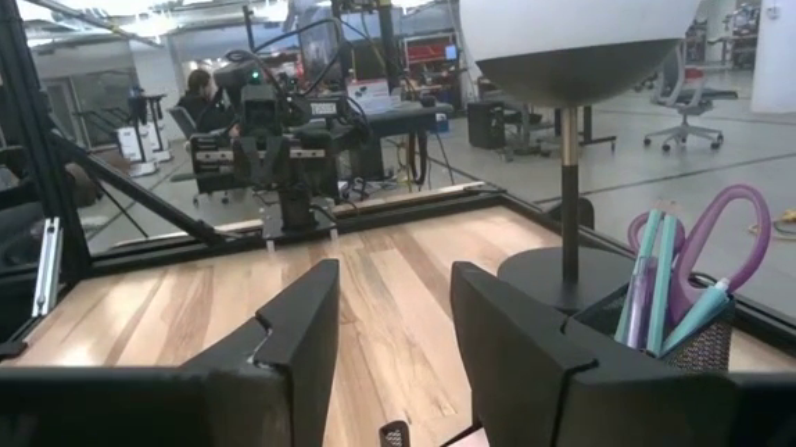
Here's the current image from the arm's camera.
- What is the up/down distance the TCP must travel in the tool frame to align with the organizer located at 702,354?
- Down 119 millimeters.
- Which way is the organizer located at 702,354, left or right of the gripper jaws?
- Right.
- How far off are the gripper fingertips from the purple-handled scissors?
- About 272 millimeters.
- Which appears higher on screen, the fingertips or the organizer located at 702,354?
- The fingertips.
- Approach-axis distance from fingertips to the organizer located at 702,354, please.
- About 116 millimeters.
